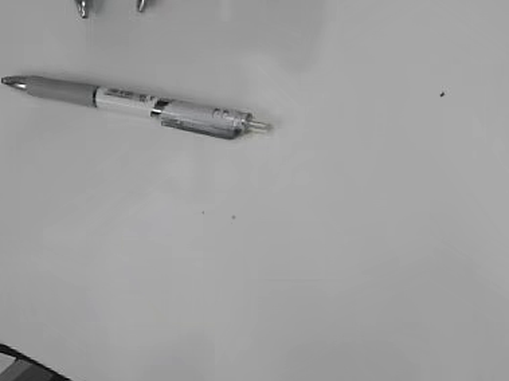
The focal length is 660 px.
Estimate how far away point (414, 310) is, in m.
0.355
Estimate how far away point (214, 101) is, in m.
0.364
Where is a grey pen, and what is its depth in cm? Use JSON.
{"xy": [196, 118], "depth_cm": 36.0}
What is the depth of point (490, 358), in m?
0.352
